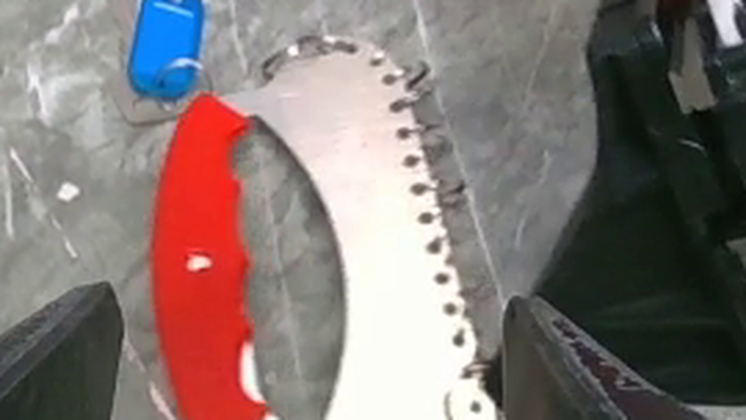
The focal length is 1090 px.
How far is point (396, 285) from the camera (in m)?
0.358
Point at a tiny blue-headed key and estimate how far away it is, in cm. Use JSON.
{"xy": [172, 12], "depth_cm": 36.7}
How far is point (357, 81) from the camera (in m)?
0.389
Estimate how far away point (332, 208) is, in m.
0.363
